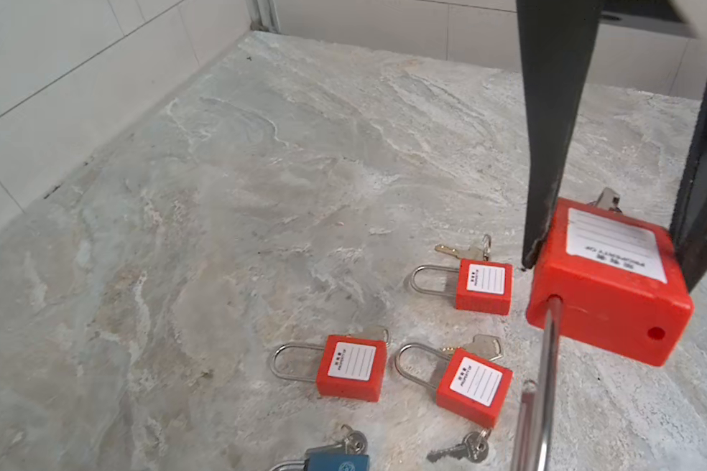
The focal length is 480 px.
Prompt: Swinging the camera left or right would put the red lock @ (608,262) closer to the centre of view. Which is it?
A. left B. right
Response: B

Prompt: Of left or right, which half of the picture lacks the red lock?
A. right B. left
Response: B

